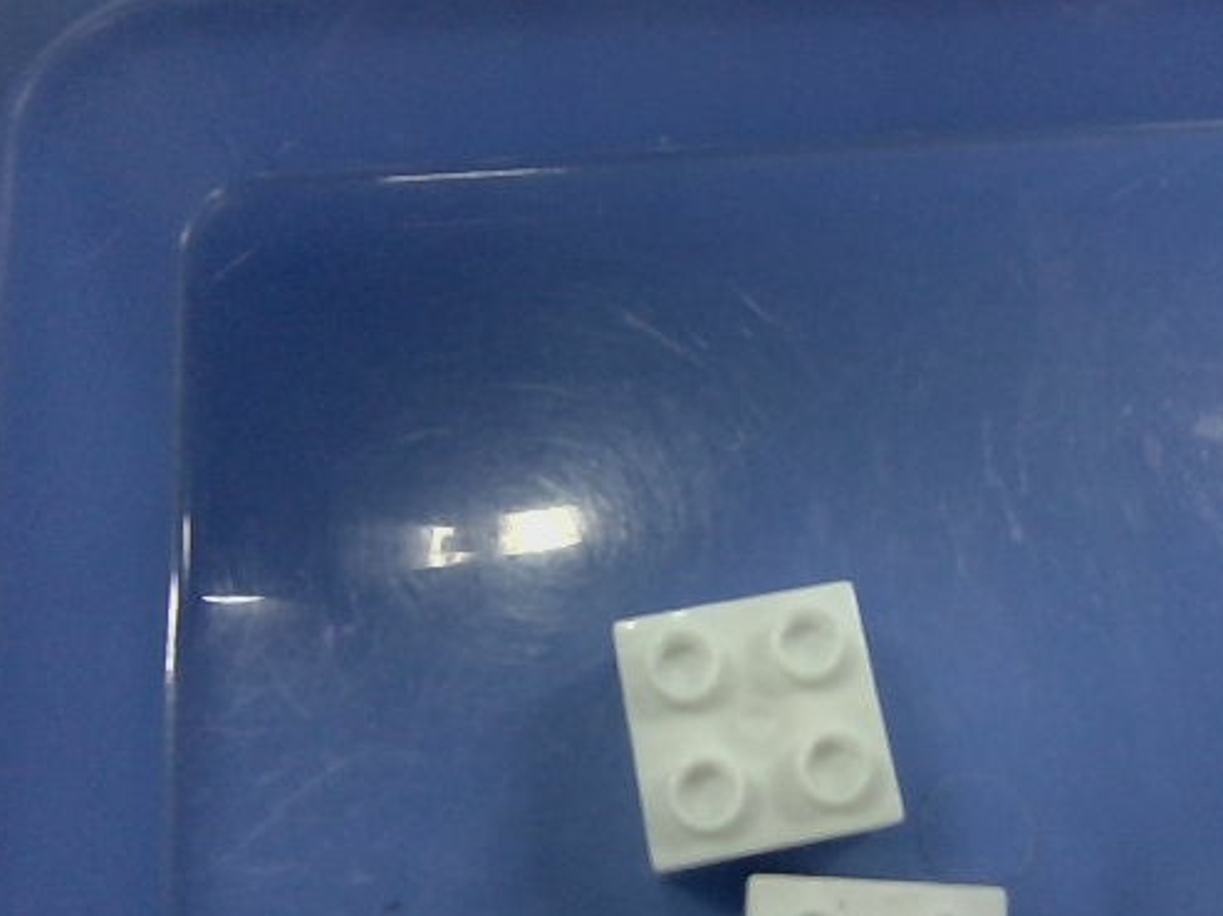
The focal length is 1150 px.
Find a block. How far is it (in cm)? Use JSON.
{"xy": [761, 748], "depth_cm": 14.5}
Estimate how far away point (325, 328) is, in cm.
17.9
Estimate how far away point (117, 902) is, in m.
0.15
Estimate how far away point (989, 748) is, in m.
0.17
